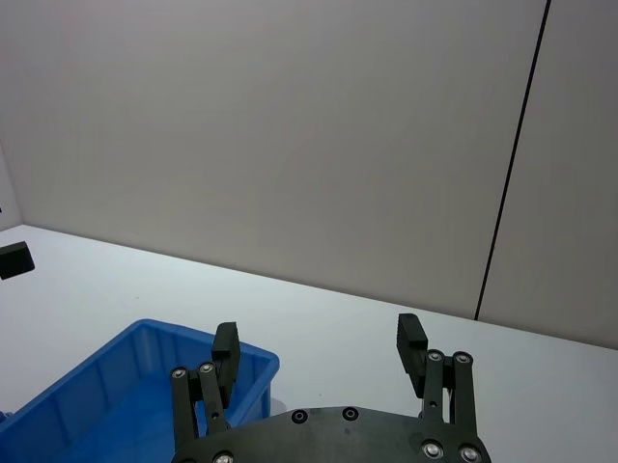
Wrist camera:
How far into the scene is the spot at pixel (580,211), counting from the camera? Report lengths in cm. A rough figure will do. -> 46 cm
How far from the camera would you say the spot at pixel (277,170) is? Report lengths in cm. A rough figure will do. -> 59 cm
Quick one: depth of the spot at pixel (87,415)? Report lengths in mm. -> 368 mm
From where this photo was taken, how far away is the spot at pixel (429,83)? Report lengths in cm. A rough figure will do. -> 47 cm
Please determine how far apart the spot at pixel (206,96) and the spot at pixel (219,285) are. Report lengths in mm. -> 304 mm
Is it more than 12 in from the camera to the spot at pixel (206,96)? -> yep
